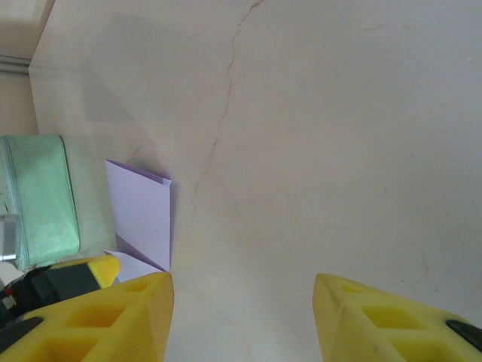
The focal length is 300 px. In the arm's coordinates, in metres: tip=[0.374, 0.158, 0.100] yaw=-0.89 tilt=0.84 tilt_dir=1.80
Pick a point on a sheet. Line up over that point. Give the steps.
Sheet: at (139, 210)
Going straight down, the gripper lands at: (360, 229)
Gap right in the image ≈ -0.251 m
Gap up in the image ≈ -0.033 m (measured in the arm's xy plane; from this camera angle, the point appears above the landing spot)
Image right, in the arm's axes = (cos(yaw), sin(yaw)) = (cos(-0.89), sin(-0.89)) = (0.629, -0.777)
Image up, in the arm's axes = (-sin(yaw), cos(yaw)) = (0.777, 0.629)
Move = gap right * image right + gap up * image up = -0.251 * (0.629, -0.777) + (-0.033) * (0.777, 0.629) = (-0.184, 0.174) m
Goal = tip + move = (0.374, 0.158) + (-0.184, 0.174) = (0.190, 0.332) m
Distance to move = sqrt((-0.184)^2 + 0.174^2) = 0.253 m
Lined up to begin with (within 0.02 m)? 0.253 >= 0.02, so no
